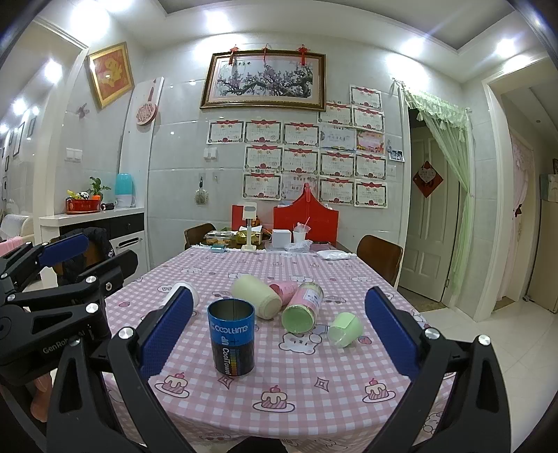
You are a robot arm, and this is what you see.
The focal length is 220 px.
point 163,84 depth:
4.6 ft
depth to point 163,139:
4.8 ft
distance from camera to point 167,125:
4.8 ft
more distant: point 388,215 or point 98,224:
point 388,215
range to point 219,179:
4.9 ft
